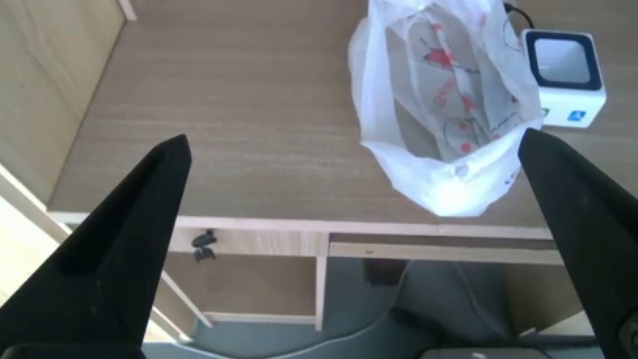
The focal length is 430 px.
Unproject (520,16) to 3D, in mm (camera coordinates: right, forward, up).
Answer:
(313, 672, 254)

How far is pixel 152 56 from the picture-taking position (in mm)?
602

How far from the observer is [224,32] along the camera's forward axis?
0.63 meters

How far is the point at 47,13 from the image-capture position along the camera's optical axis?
46.0 cm

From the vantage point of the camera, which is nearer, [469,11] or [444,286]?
[469,11]

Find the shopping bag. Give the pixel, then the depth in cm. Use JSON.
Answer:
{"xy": [444, 92], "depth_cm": 57.3}

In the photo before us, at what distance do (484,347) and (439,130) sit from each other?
0.77 meters

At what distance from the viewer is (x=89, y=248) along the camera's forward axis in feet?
0.28

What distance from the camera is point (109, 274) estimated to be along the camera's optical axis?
0.277 feet

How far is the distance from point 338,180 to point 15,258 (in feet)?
1.45

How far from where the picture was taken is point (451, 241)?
1.813ft

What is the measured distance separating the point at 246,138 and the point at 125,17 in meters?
0.30

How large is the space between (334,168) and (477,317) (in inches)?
31.46

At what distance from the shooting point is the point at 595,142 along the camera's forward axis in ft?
1.80

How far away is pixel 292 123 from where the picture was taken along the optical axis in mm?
547

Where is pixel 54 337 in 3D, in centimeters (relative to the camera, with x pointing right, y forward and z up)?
(-4.5, 7.3, -2.7)

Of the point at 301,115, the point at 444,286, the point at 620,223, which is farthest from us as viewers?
the point at 444,286

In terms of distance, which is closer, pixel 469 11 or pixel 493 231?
pixel 493 231
